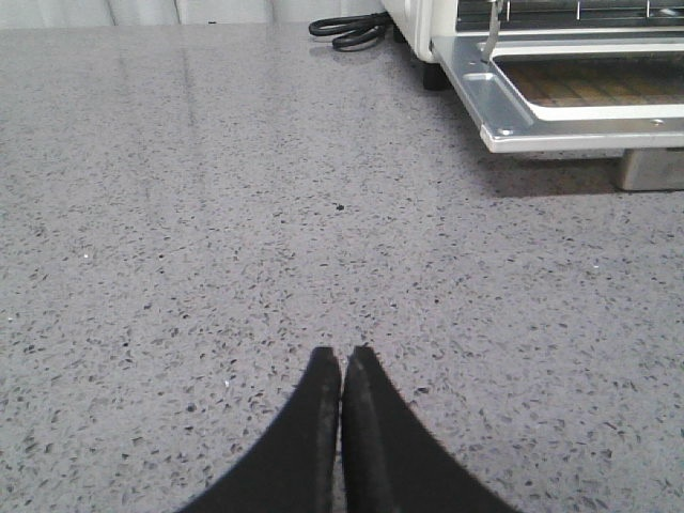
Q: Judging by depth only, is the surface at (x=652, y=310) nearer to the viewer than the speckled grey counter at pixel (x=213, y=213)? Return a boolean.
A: True
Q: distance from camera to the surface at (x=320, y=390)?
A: ~9.1cm
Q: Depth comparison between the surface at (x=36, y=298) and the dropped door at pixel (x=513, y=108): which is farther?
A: The dropped door at pixel (x=513, y=108)
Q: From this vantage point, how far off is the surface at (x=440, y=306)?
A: ~20.0cm
